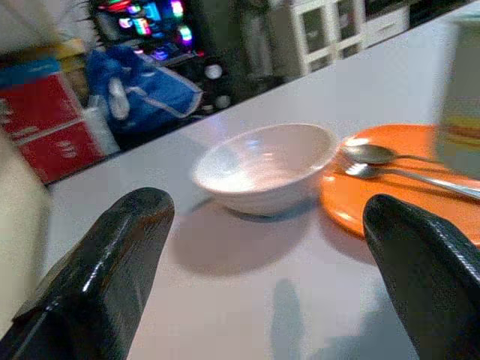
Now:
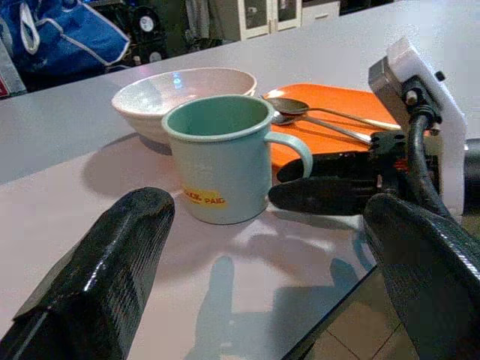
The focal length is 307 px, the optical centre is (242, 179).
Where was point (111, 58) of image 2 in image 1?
[185, 110]
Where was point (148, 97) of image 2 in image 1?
[224, 161]
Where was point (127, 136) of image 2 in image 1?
[208, 200]
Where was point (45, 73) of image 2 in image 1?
[132, 132]
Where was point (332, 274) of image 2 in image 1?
out of view
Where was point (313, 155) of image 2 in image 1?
hidden
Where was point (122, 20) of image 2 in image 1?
[193, 71]
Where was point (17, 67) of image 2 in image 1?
[112, 131]
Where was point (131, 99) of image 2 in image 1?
[210, 167]
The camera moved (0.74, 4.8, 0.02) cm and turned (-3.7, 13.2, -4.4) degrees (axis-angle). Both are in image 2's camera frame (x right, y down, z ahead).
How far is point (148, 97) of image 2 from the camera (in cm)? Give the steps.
Match in image 1: (224, 161)
Lens distortion: small
Corrected for the turn = (224, 161) rotated by (3.7, -13.2, 4.4) degrees = (153, 136)
Parallax in y = 136 - 97 = 39 px
Pixels from centre = 136 - 179 = -43 px
Depth = (focal length * move down - pixels from centre * move ahead) / parallax = (307 * 4.8 - (-43) * 0.02) / 39 = (1473.6 - (-0.86)) / 39 = 1474.46 / 39 = 37.8 cm
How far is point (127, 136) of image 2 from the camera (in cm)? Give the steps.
Match in image 1: (208, 200)
Lens distortion: small
Corrected for the turn = (208, 200) rotated by (3.7, -13.2, 4.4) degrees = (133, 175)
Parallax in y = 175 - 136 = 39 px
Pixels from centre = 175 - 179 = -4 px
Depth = (focal length * move down - pixels from centre * move ahead) / parallax = (307 * 4.8 - (-4) * 0.02) / 39 = (1473.6 - (-0.08)) / 39 = 1473.68 / 39 = 37.8 cm
